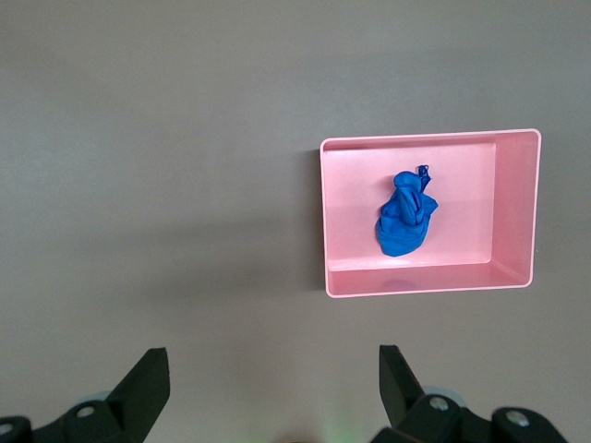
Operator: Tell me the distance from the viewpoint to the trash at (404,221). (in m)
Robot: 0.596 m.
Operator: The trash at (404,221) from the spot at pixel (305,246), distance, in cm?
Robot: 17.7 cm.
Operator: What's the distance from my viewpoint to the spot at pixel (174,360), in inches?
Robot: 26.8 in.
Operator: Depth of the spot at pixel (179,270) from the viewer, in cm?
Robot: 64.8 cm.
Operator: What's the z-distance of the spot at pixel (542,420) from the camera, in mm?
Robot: 96 mm.
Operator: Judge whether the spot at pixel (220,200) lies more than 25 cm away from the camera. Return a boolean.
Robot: True
